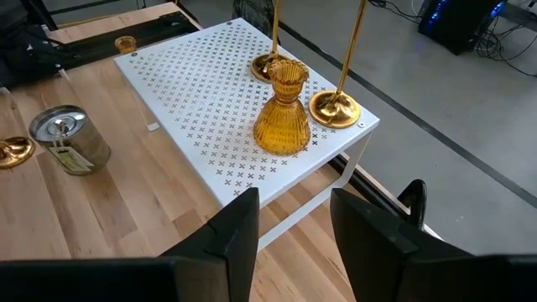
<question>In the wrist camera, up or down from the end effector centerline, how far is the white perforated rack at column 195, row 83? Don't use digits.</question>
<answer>Up one centimetre.</answer>
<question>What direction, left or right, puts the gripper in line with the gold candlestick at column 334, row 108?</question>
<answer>Right.</answer>
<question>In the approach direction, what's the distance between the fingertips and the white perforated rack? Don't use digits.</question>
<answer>Twenty-nine centimetres.</answer>
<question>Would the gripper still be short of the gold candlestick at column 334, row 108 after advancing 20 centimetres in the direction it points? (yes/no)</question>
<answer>Yes.</answer>
